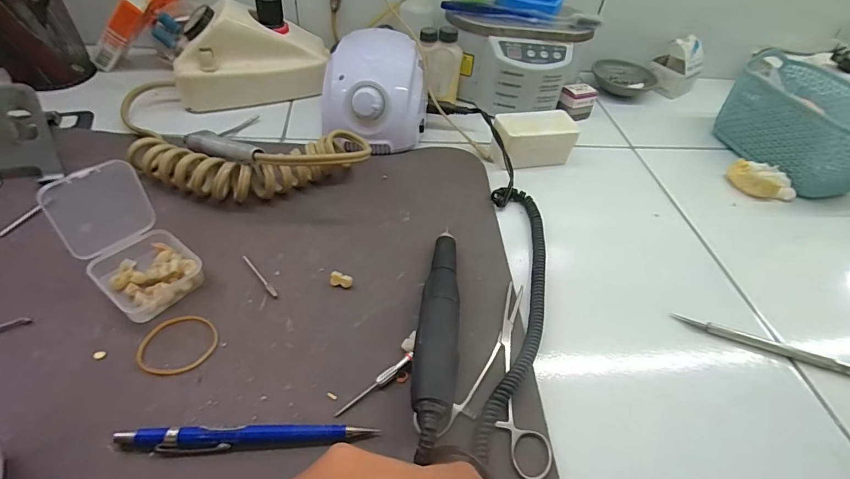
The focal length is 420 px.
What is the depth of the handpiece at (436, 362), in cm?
28.3
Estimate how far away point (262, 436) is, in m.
0.227
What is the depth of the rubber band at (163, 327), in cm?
26.8
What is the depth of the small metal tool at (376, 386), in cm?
26.3
